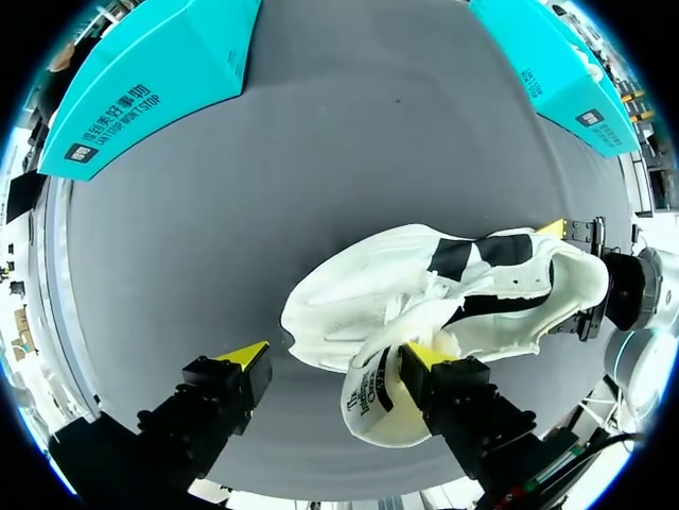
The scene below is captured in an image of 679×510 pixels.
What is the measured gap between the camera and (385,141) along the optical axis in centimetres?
18.7

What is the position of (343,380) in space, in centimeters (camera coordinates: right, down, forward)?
(0.6, 12.4, 20.8)

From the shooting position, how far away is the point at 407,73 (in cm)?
17.8

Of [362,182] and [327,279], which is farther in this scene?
[362,182]

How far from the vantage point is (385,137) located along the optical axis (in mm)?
187

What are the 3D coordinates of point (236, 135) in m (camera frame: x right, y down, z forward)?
(-0.105, -0.129, 0.188)

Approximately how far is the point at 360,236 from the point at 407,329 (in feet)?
0.351

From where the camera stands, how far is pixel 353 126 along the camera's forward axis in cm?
18.6

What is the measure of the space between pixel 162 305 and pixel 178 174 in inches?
6.06

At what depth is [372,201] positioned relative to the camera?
0.631 feet

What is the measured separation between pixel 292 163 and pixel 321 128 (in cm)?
4.5

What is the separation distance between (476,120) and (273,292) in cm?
28.9

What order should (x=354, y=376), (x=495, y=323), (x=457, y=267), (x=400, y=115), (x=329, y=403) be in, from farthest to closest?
(x=329, y=403)
(x=400, y=115)
(x=495, y=323)
(x=457, y=267)
(x=354, y=376)

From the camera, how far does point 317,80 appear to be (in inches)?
7.14

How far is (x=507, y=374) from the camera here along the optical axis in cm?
20.8

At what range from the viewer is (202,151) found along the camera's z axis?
18.9 centimetres

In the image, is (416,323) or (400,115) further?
(400,115)

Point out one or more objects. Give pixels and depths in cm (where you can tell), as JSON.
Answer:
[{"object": "tongue", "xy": [371, 398], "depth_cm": 9.7}, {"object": "shoe", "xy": [424, 292]}]
